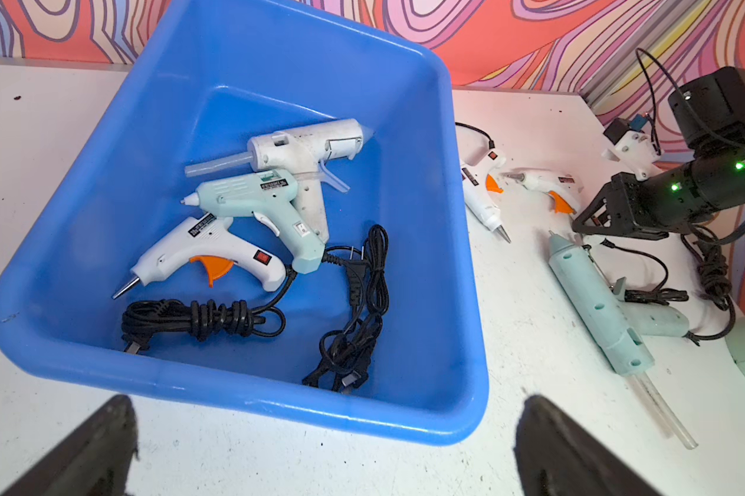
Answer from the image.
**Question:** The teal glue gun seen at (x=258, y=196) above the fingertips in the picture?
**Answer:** Yes.

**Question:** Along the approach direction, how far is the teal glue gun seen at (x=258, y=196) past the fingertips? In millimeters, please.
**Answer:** Roughly 283 millimeters.

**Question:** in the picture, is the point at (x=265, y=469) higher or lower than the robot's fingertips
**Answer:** The point at (x=265, y=469) is lower in the picture.

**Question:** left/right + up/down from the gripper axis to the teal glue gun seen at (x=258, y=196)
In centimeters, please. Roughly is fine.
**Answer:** Move the gripper 7 centimeters left and 9 centimeters down.

